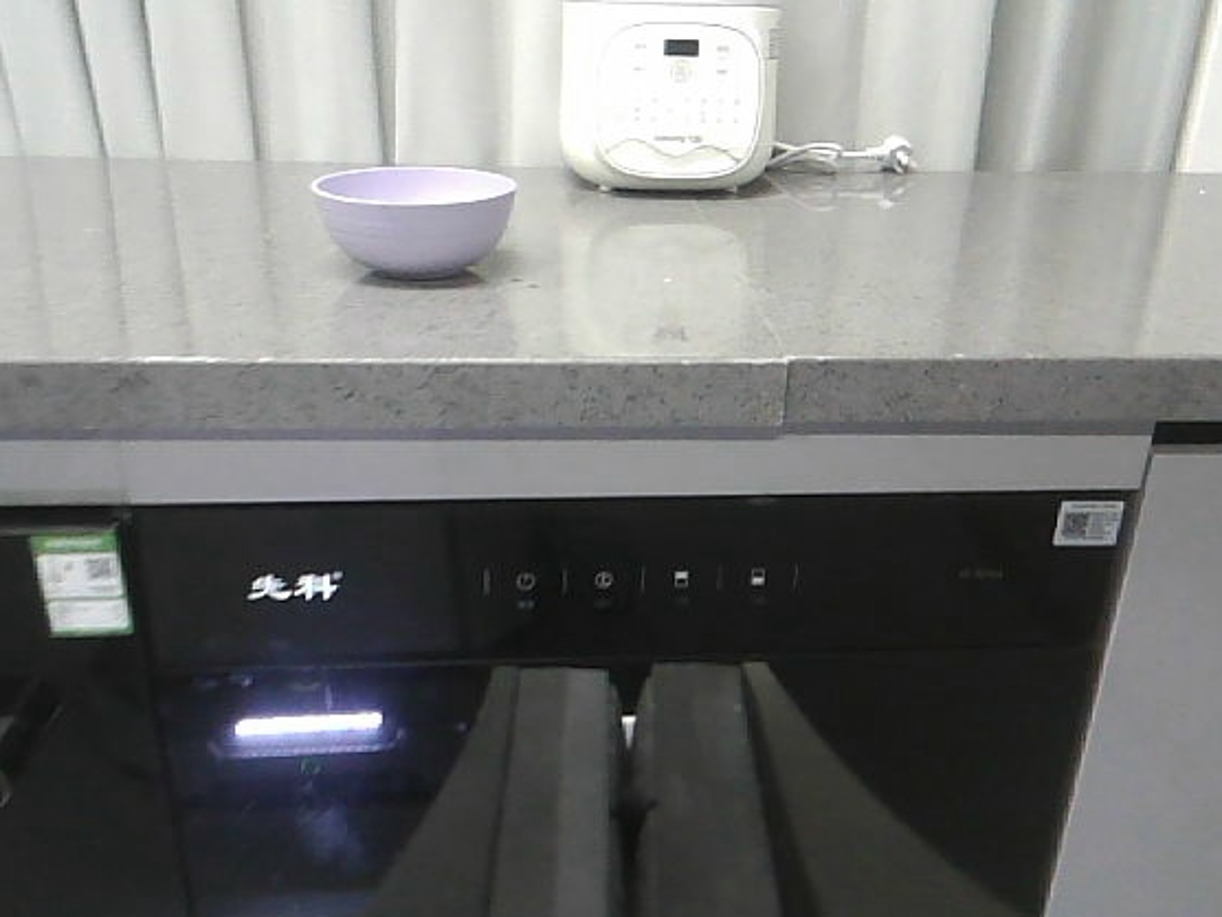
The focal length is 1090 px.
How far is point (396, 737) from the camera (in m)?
0.695
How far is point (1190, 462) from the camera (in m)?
0.657
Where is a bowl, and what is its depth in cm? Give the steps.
Position in the image: (416, 223)
Opposite edges: (326, 223), (506, 223)
Apparent span = 506 - 326 = 180 px
Actual span: about 11.6 cm
Depth = focal length * actual span / apparent span = 1090 * 11.6 / 180 = 70.2 cm
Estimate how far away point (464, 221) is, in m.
0.699
